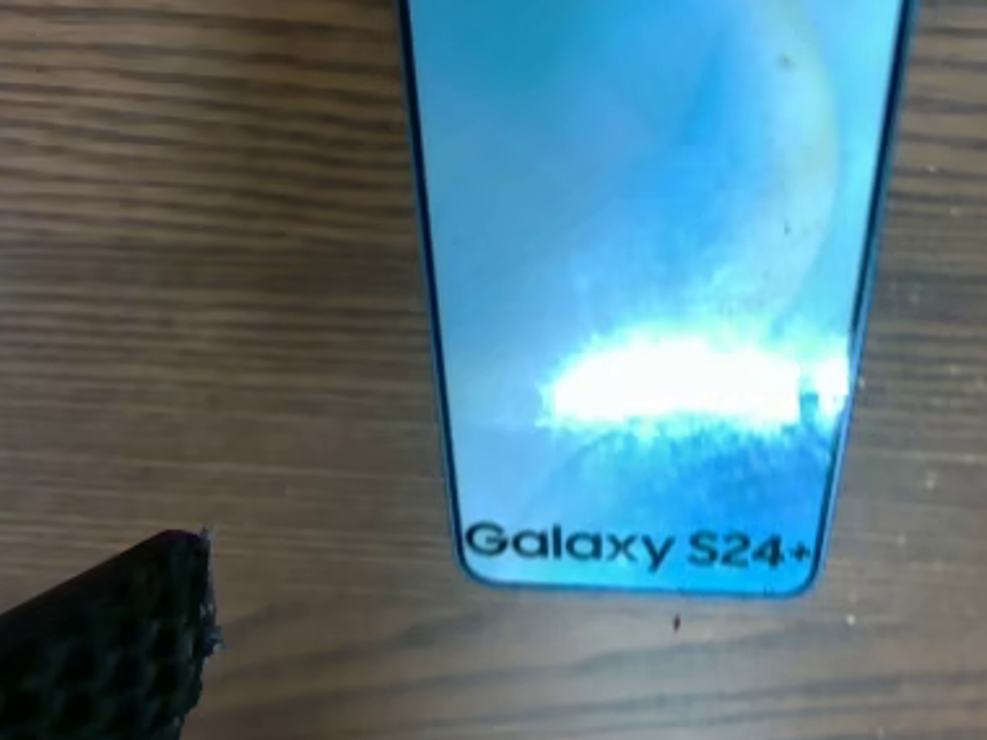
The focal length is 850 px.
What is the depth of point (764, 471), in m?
0.156
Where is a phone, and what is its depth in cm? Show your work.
Pixel: (645, 263)
Edges: (422, 205), (879, 205)
Span in the image = 879 - 422 = 457 px
Actual span ~ 7.3 cm
Distance from the camera = focal length * actual span / span in the image = 850 * 7.3 / 457 = 13.6 cm
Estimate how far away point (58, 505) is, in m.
0.182
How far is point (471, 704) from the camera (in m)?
0.208
